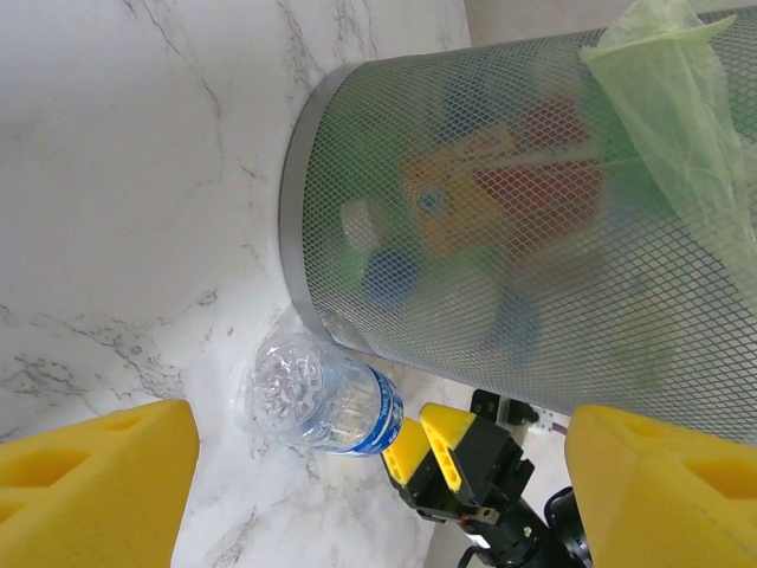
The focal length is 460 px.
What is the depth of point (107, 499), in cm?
6.7
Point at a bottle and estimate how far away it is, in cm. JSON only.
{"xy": [314, 397], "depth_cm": 30.9}
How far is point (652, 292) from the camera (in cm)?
18.7
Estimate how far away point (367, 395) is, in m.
0.302
